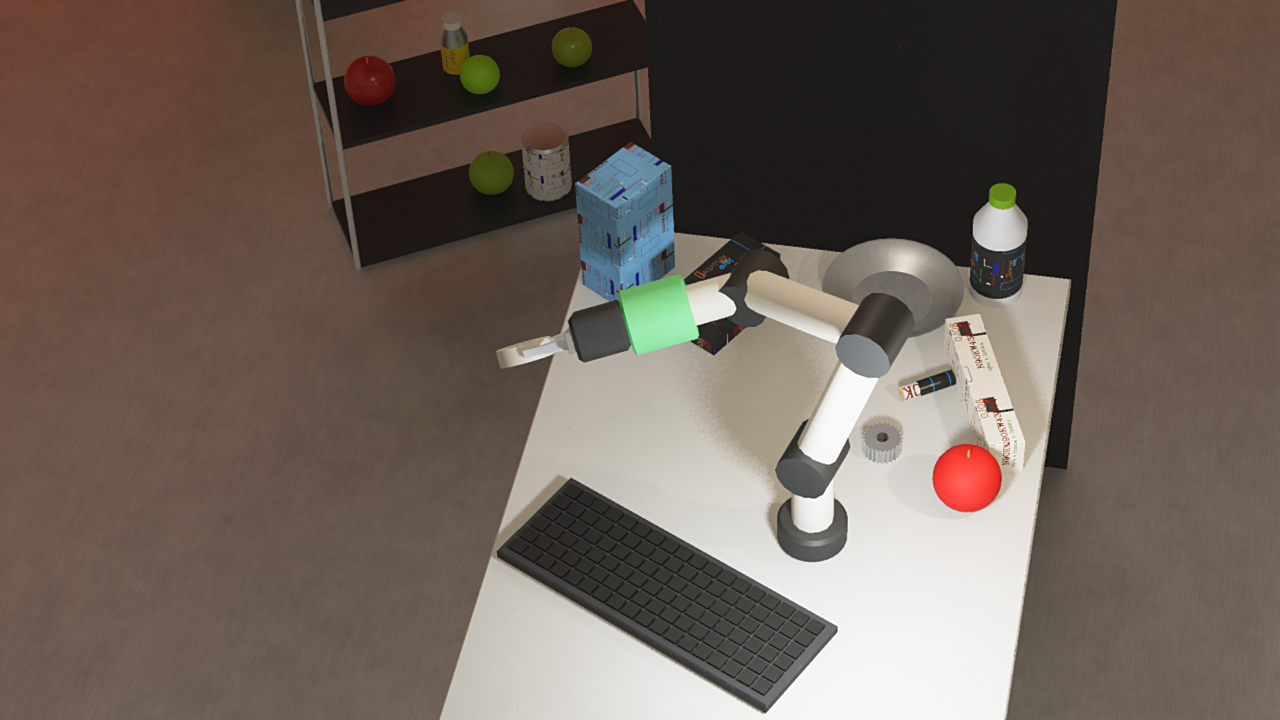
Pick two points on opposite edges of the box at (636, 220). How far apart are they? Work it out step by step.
Actual span ≈ 11.3 cm
Endpoints: (578, 225), (672, 218)
Span in pixels = √((672 − 578)² + (225 − 218)²) = 94 px
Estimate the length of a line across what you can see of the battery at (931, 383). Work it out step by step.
Actual span ≈ 6.8 cm
Endpoints: (899, 395), (954, 376)
Span in pixels = √((954 − 899)² + (395 − 376)²) = 58 px
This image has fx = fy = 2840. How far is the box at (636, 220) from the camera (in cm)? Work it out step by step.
Depth = focal length × actual span ÷ span in pixels = 2840 × 11.3 ÷ 94 = 341.4 cm
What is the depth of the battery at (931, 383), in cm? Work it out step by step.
Depth = focal length × actual span ÷ span in pixels = 2840 × 6.8 ÷ 58 = 333.0 cm
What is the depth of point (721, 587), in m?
3.024
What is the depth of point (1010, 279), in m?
3.285
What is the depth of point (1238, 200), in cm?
448.3
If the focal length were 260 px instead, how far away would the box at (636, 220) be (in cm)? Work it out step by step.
Depth = focal length × actual span ÷ span in pixels = 260 × 11.3 ÷ 94 = 31.3 cm
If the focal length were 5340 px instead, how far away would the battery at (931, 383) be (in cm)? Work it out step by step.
Depth = focal length × actual span ÷ span in pixels = 5340 × 6.8 ÷ 58 = 626.1 cm
